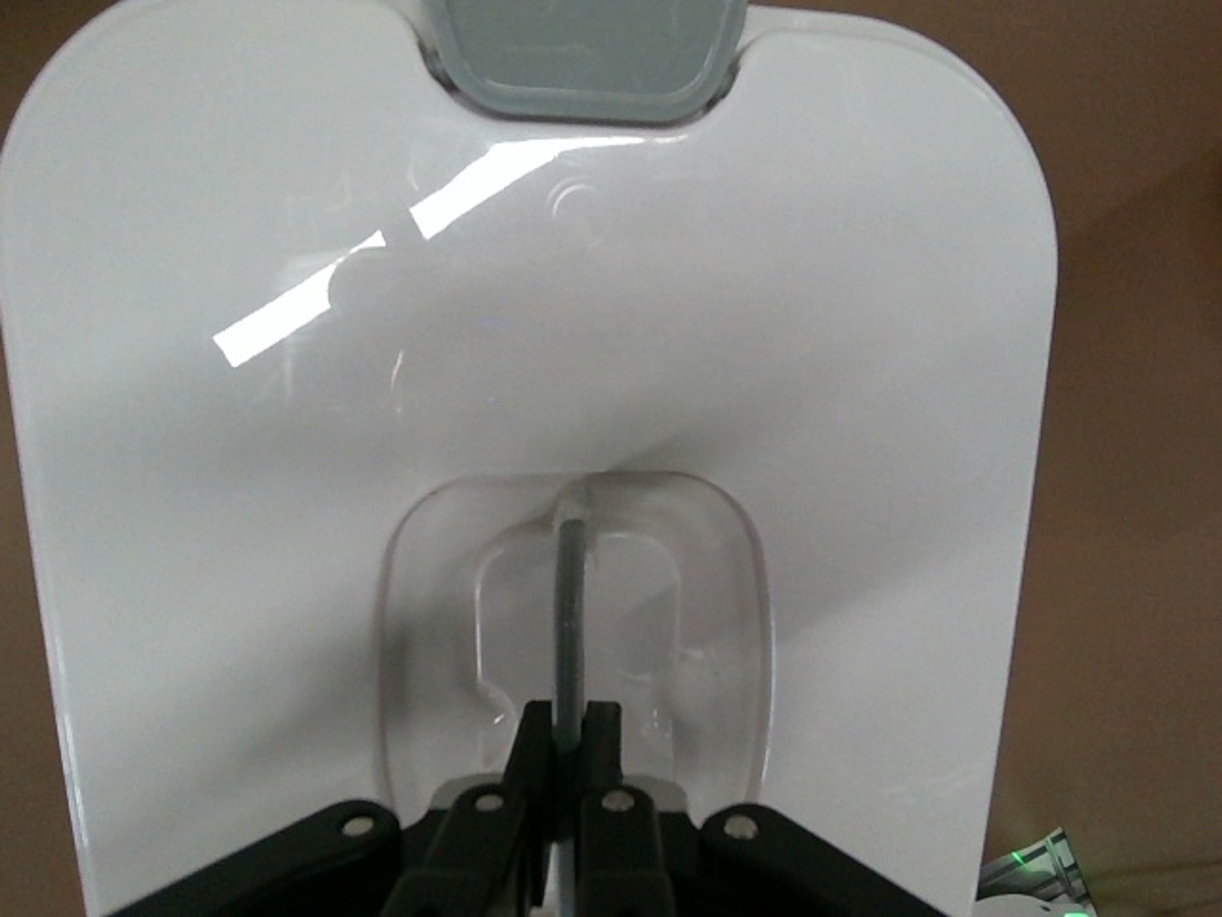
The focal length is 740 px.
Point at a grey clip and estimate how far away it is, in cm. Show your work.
Location: (631, 62)
Edges: (440, 62), (732, 62)
Span in pixels = 732 − 440 = 292 px
Physical span ≈ 5.8 cm
Distance = focal length × physical span / span in pixels = 740 × 5.8 / 292 = 14.7 cm
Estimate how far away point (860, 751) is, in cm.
19.5
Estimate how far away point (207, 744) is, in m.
0.173
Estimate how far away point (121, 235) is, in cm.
14.5
